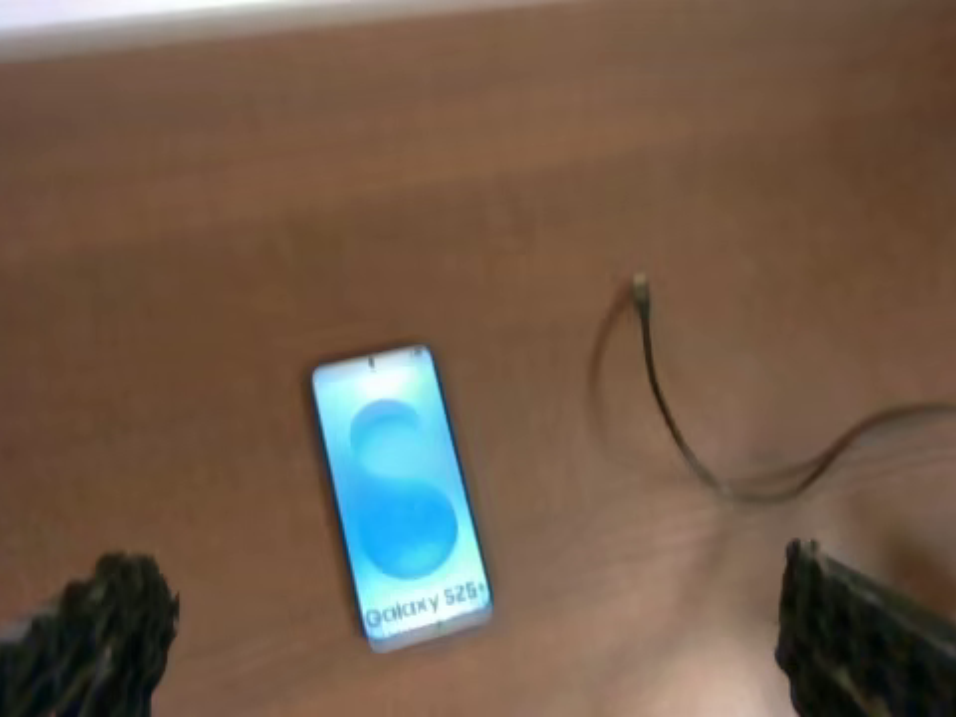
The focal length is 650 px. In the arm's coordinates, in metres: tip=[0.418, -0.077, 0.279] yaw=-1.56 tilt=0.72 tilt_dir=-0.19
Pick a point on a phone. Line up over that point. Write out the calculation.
Phone: at (413, 550)
Spot straight below the gripper: (390, 538)
Offset right in the image ~ 0.013 m
Offset up in the image ~ -0.007 m
Image right, in the arm's axes = (cos(yaw), sin(yaw)) = (cos(-1.56), sin(-1.56)) = (0.011, -1.000)
Image up, in the arm's axes = (-sin(yaw), cos(yaw)) = (1.000, 0.011)
Move = offset right * image right + offset up * image up = 0.013 * (0.011, -1.000) + (-0.007) * (1.000, 0.011) = (-0.007, -0.013) m
New position = tip + move = (0.418, -0.077) + (-0.007, -0.013) = (0.411, -0.090) m
Length of the move = sqrt((-0.007)**2 + (-0.013)**2) = 0.015 m
Lined up to begin with (within 0.02 m)? 0.015 < 0.02, so yes
